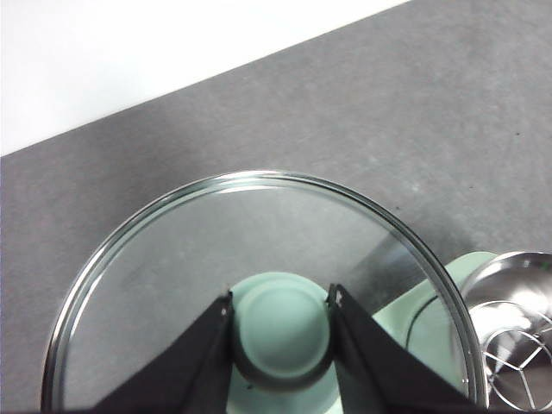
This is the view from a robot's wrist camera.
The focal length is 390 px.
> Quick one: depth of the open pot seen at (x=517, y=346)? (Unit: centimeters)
I'd say 32.2 centimeters.
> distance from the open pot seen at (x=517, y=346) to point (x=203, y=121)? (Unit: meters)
About 0.410 meters apart.
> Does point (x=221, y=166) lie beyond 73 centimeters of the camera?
No
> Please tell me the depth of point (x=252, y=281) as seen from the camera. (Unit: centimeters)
Looks like 11.5 centimeters.
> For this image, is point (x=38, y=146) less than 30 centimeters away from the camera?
No
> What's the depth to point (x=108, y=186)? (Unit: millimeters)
Its depth is about 445 millimeters.
